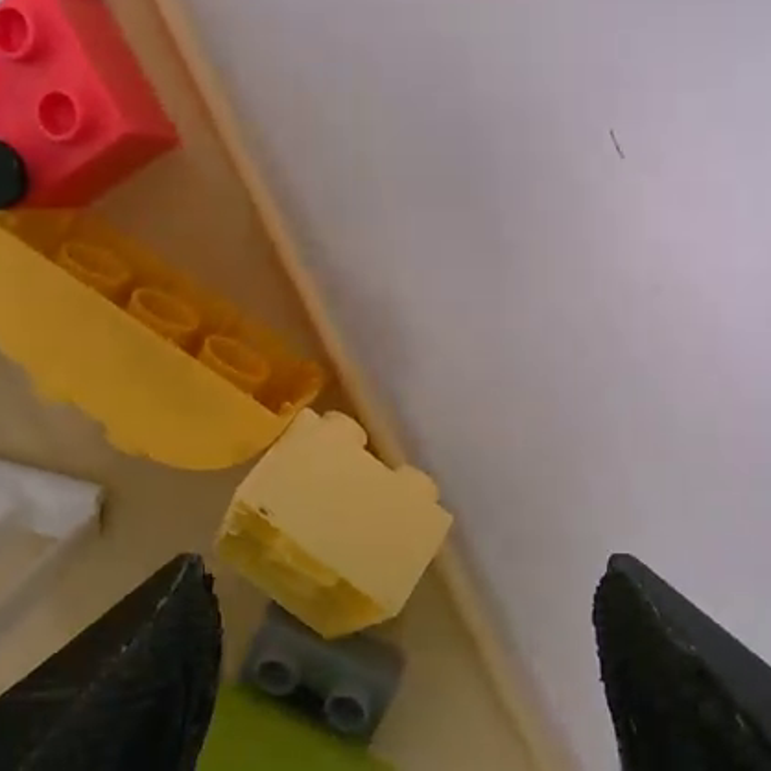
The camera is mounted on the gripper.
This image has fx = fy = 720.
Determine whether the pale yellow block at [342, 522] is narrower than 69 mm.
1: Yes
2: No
1
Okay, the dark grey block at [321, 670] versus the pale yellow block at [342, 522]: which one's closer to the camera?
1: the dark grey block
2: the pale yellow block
2
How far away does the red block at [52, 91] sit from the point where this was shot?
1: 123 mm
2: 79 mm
1
